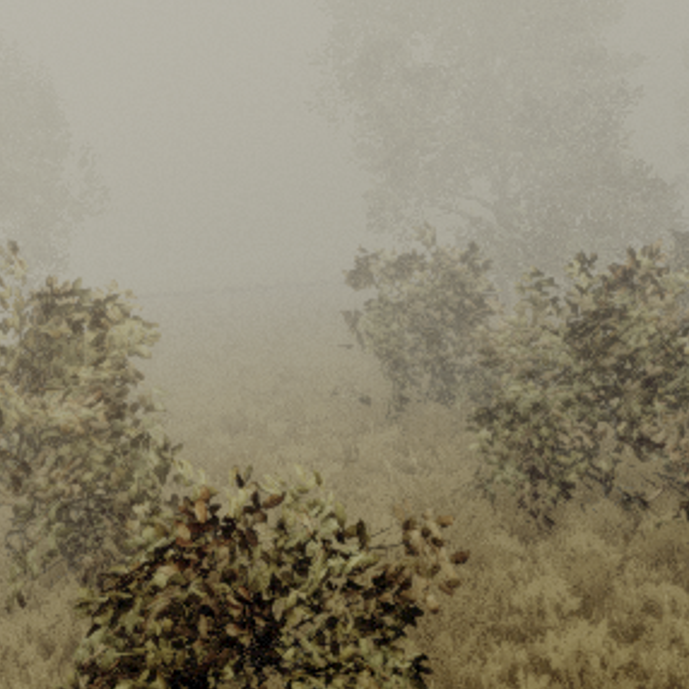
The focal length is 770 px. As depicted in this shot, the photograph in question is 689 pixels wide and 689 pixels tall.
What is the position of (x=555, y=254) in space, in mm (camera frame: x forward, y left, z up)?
(26599, -6626, 3167)

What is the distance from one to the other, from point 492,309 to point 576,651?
7.76m

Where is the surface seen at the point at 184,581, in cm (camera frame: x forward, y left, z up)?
(417, 86, -120)

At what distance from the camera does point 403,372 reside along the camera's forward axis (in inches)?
601

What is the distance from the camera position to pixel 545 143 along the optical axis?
2667cm

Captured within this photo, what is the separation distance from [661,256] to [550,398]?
9.44 feet

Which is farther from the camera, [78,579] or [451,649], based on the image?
[78,579]

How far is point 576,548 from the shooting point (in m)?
9.02

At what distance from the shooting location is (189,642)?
451 centimetres

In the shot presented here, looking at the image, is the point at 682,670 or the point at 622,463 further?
the point at 622,463

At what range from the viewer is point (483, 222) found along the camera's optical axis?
30.0 m

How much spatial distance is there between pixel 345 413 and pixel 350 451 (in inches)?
64.4

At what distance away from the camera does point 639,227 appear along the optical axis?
103ft

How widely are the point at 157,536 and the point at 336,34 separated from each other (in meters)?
29.7

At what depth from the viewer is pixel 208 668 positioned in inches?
172

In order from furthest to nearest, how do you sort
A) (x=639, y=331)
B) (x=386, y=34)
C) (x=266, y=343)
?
(x=386, y=34) > (x=266, y=343) > (x=639, y=331)

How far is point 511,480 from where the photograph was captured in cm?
982

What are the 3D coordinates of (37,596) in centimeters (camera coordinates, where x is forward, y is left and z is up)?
(837, 334, -266)

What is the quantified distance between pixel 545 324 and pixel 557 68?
84.9ft

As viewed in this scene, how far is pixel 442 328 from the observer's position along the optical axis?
51.0 feet

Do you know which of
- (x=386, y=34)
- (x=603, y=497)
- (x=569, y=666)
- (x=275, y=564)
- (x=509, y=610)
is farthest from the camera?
(x=386, y=34)

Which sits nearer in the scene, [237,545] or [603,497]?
[237,545]
